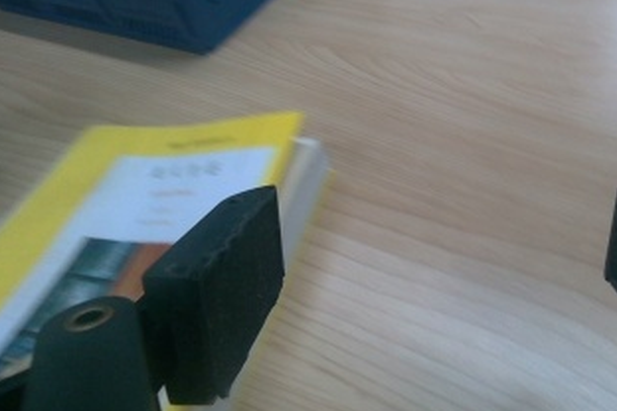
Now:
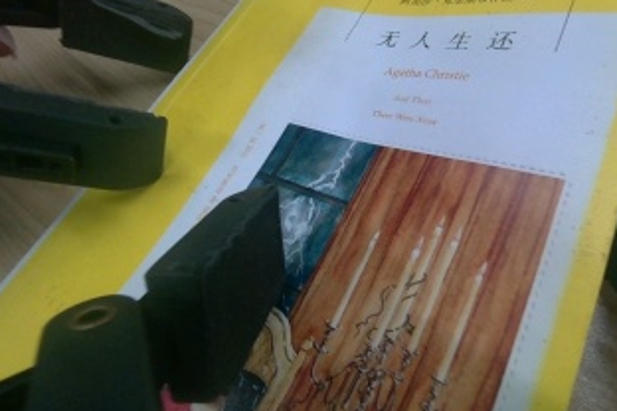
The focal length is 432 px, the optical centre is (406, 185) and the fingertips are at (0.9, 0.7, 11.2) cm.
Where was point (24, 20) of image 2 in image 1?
out of view
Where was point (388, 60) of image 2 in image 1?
[153, 186]
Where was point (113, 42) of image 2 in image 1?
out of view
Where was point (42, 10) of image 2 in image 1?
out of view
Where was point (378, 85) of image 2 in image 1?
[144, 203]
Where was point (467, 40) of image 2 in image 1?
[197, 169]
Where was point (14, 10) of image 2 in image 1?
out of view
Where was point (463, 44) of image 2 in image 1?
[195, 172]
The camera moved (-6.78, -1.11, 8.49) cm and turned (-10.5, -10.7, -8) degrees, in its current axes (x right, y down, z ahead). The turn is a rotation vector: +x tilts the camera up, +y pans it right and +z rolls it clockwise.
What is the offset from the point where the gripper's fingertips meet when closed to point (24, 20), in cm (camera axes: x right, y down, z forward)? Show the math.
Same point in image 1: out of view, so can't triangulate
Depth by eye ≈ 15.0 cm
Right of the camera ≈ -13.4 cm
Down from the camera ≈ -5.8 cm
From the fingertips = (right, down, depth) - fingertips = (-13.4, -5.8, 15.0) - (0.9, 0.7, 11.2) = (-14.3, -6.5, 3.8) cm
Between the fingers? no
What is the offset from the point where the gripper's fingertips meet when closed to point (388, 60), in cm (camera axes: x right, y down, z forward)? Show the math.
Same point in image 1: (153, 186)
Lens distortion: small
Corrected for the turn = (153, 186) rotated by (10.5, 10.7, 8) degrees = (255, 81)
Disparity in x = 255 - 388 = -133 px
Pixels from centre = 255 - 406 = -151 px
Depth = (focal length · move right - pixels from centre · move ahead) / disparity = (432 · (-6.78) - (-151) · 8.49) / (-133) = (-2928.96 - (-1281.99)) / (-133) = -1646.97 / (-133) = 12.4 cm
Right of the camera = (x - centre x) · depth / focal length = (388 - 406) · 12.4 / 432 = -0.5 cm
Down from the camera = (y - centre y) · depth / focal length = (60 - 185) · 12.4 / 432 = -3.6 cm
From the fingertips = (right, down, depth) - fingertips = (-0.5, -3.6, 12.4) - (0.9, 0.7, 11.2) = (-1.4, -4.3, 1.2) cm
Between the fingers? no
